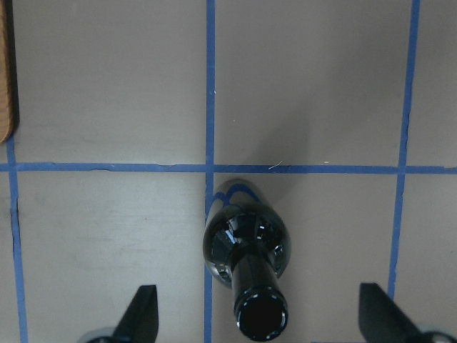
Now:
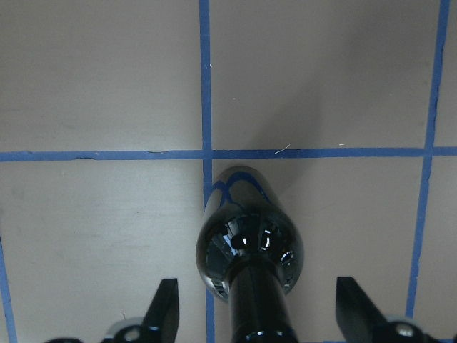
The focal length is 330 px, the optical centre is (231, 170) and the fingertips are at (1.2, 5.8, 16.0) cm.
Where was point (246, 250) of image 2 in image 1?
[244, 238]
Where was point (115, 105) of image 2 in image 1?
[131, 123]
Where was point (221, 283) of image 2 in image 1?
[224, 268]
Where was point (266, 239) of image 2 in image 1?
[261, 232]
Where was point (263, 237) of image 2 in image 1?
[259, 230]
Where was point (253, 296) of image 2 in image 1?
[249, 272]
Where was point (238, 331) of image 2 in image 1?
[238, 300]
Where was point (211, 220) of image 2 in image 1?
[215, 219]
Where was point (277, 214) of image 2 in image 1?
[270, 214]
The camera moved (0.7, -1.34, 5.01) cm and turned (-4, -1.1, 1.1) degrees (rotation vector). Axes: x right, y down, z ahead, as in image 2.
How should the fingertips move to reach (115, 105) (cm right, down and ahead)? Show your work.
In image 1: (131, 123)
Lens distortion: small
Corrected for the turn = (131, 123) rotated by (4, 1.1, -1.1) degrees = (136, 101)
Parallax in x = 136 − 115 = 21 px
Pixels from centre = 136 − 231 = -95 px
Depth = (focal length × move right − pixels from centre × move ahead) / parallax = (330 × 0.7 − (-95) × 5.01) / 21 = (231 − (-475.95)) / 21 = 706.95 / 21 = 33.7 cm
Right of the camera = (x − centre x) × depth / focal length = (115 − 231) × 33.7 / 330 = -11.8 cm
Down from the camera = (y − centre y) × depth / focal length = (105 − 170) × 33.7 / 330 = -6.6 cm
From the fingertips = (right, down, depth) − fingertips = (-11.8, -6.6, 33.7) − (1.2, 5.8, 16.0) = (-13.0, -12.4, 17.7) cm
Between the fingers? no
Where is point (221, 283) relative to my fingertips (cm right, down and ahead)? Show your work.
In image 1: (224, 268)
Lens distortion: small
Corrected for the turn = (224, 268) rotated by (4, 1.1, -1.1) degrees = (232, 243)
Parallax in y = 243 − 283 = -40 px
Pixels from centre = 243 − 170 = 73 px
Depth = (focal length × move down − pixels from centre × move ahead) / parallax = (330 × (-1.34) − 73 × 5.01) / (-40) = (-442.2 − 365.73) / (-40) = -807.93 / (-40) = 20.2 cm
Right of the camera = (x − centre x) × depth / focal length = (221 − 231) × 20.2 / 330 = -0.6 cm
Down from the camera = (y − centre y) × depth / focal length = (283 − 170) × 20.2 / 330 = 6.9 cm
From the fingertips = (right, down, depth) − fingertips = (-0.6, 6.9, 20.2) − (1.2, 5.8, 16.0) = (-1.8, 1.1, 4.2) cm
Between the fingers? no
